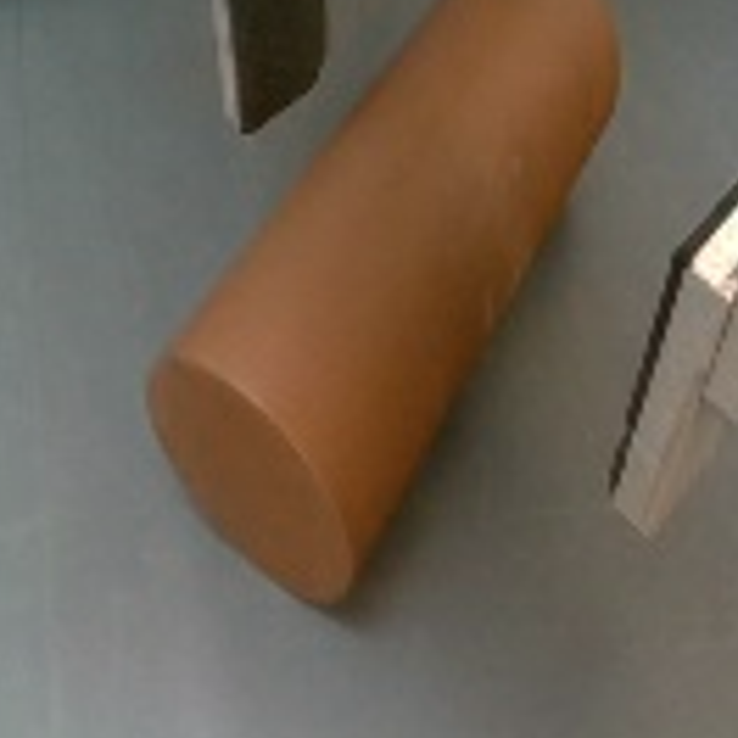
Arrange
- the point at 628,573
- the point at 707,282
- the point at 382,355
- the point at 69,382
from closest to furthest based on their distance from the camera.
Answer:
the point at 707,282 < the point at 382,355 < the point at 628,573 < the point at 69,382

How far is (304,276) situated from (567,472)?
0.202 ft

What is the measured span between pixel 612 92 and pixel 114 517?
0.117m

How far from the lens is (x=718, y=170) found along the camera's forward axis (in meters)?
0.204

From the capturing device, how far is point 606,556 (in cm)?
15.5

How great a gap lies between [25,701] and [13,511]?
29 millimetres

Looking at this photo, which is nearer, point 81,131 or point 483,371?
point 483,371

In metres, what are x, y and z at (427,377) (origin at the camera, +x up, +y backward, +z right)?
(-0.001, -0.139, 0.009)

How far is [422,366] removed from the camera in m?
0.138

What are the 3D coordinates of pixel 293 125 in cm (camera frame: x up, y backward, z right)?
(4.3, -21.2, -1.8)

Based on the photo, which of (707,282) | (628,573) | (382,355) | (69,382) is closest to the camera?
(707,282)

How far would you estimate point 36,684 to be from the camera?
14.4cm

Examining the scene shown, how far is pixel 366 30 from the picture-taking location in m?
0.230

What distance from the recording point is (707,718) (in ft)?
0.459

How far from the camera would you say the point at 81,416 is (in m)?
0.171

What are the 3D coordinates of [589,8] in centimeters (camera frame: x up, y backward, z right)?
(5.3, -17.3, 4.3)

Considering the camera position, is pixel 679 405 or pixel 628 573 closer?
pixel 679 405

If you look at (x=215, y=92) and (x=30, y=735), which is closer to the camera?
(x=30, y=735)

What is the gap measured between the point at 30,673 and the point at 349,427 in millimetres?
65

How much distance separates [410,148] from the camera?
0.147 metres

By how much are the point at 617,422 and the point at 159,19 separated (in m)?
0.142

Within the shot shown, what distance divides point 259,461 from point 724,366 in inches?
2.55

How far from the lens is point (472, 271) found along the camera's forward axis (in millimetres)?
146
